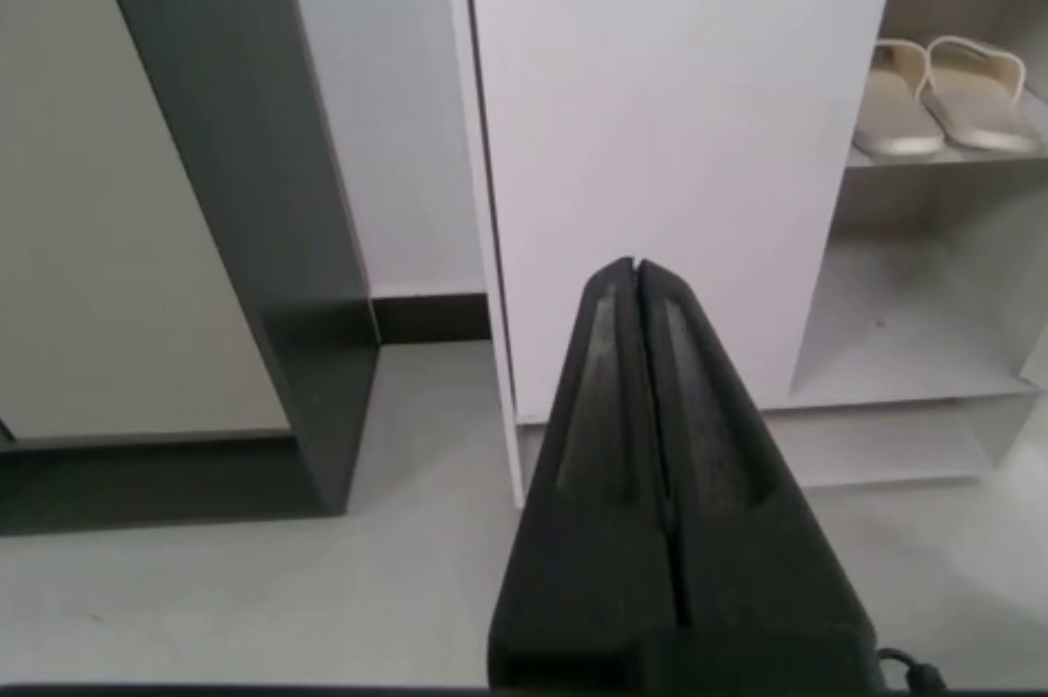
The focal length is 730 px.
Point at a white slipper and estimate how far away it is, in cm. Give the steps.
Position in the image: (971, 94)
Edges: (925, 88), (1020, 98)
Apparent size = sqrt((1020 - 925)^2 + (98 - 88)^2) = 96 px
Real size: about 7.4 cm
Distance from the camera = focal length * real size / apparent size = 730 * 7.4 / 96 = 56.3 cm
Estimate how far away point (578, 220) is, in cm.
47.6
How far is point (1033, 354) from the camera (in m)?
0.598
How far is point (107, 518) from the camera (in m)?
0.678
